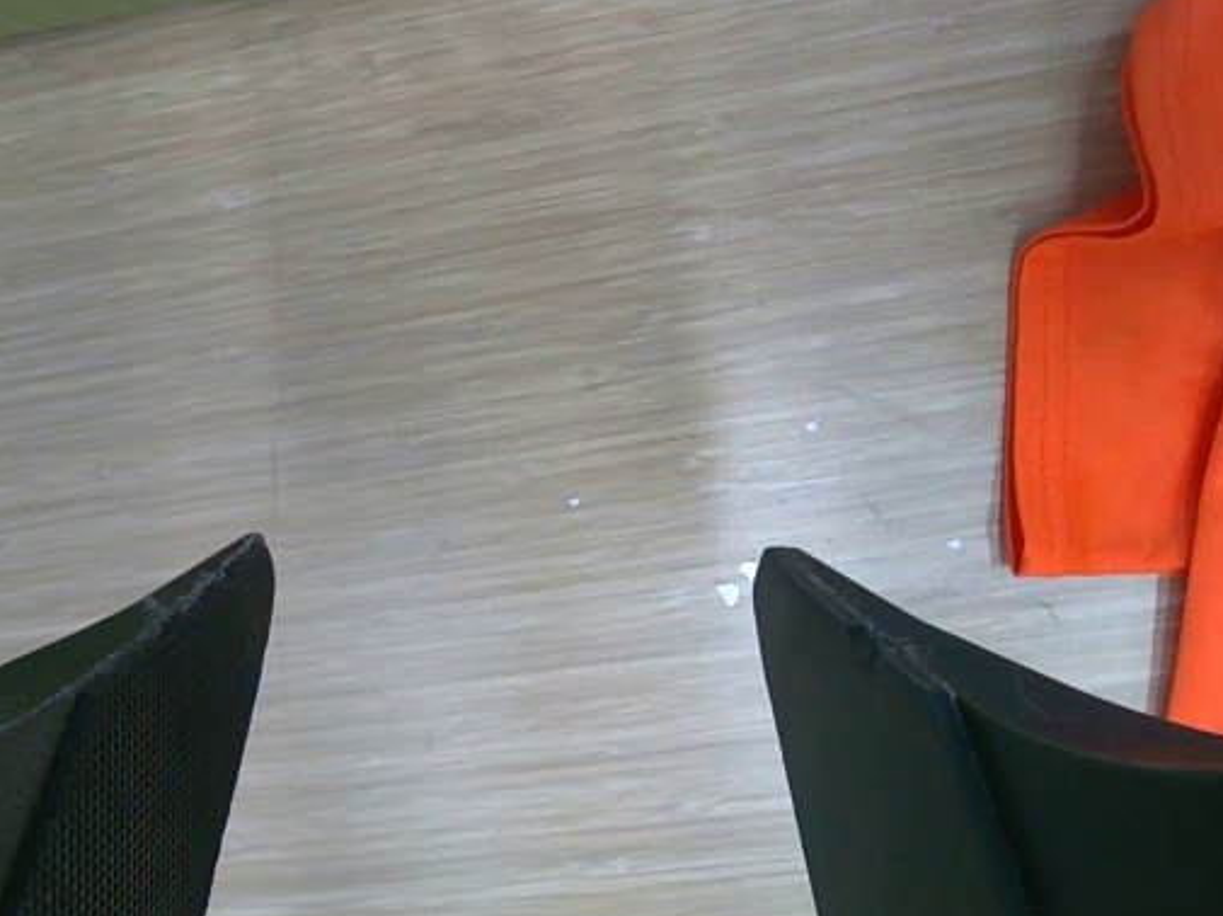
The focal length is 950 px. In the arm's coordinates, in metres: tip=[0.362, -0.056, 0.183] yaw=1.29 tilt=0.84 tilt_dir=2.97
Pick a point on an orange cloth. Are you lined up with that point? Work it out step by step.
Orange cloth: pixel (1161, 345)
Going straight down, the gripper lands at: (589, 479)
Offset right in the image ≈ 0.178 m
Offset up in the image ≈ 0.043 m
Image right, in the arm's axes = (cos(yaw), sin(yaw)) = (cos(1.29), sin(1.29)) = (0.277, 0.961)
Image up, in the arm's axes = (-sin(yaw), cos(yaw)) = (-0.961, 0.277)
Move = offset right · image right + offset up · image up = 0.178 · (0.277, 0.961) + 0.043 · (-0.961, 0.277) = (0.008, 0.183) m
Goal = tip + move = (0.362, -0.056) + (0.008, 0.183) = (0.370, 0.127) m
Distance to move = √(0.008² + 0.183²) = 0.183 m
Lined up (within 0.02 m)? 0.183 ≥ 0.02, so no
